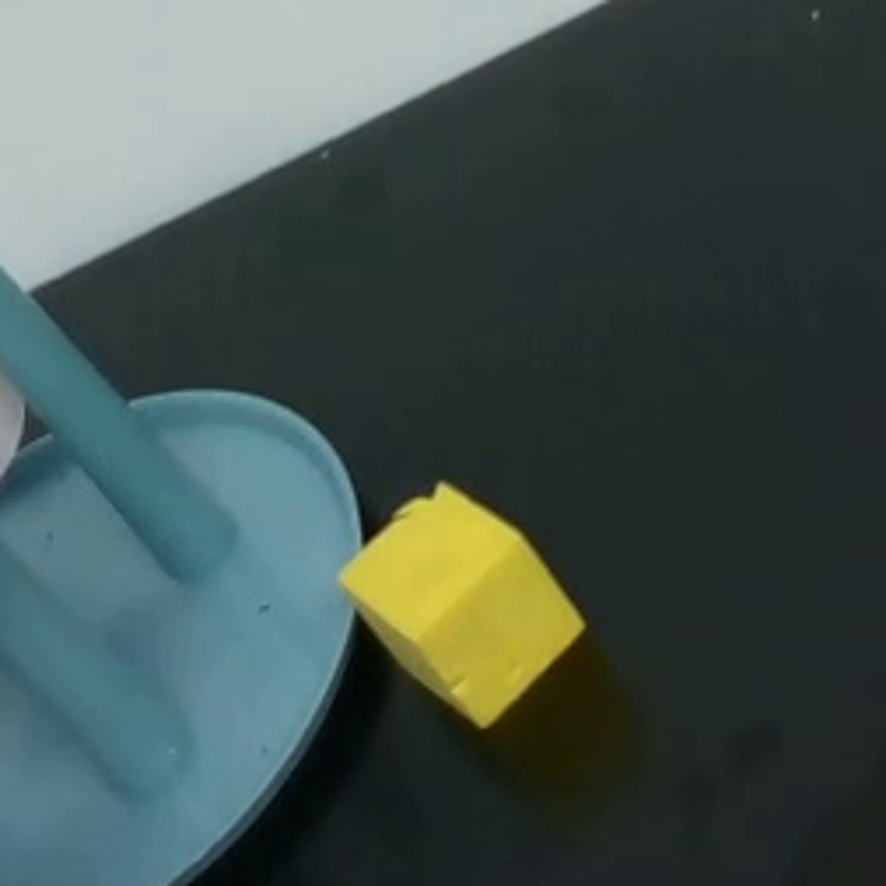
the yellow cube at [457, 597] width across ... 4cm.
